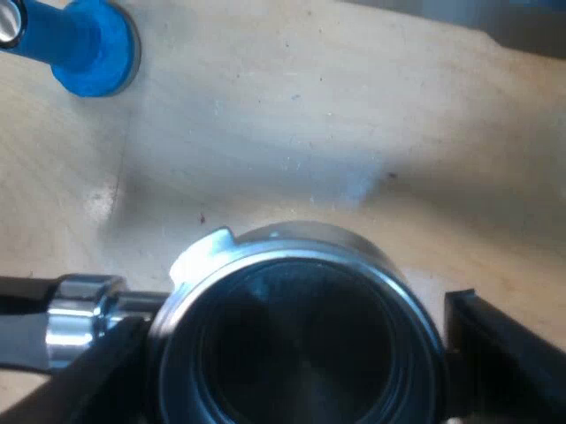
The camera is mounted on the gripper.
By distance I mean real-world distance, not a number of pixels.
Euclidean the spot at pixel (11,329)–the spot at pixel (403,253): 7.1 in
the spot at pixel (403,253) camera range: 10.4 in
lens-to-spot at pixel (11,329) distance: 5.3 in
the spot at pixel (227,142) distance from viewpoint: 11.1 in
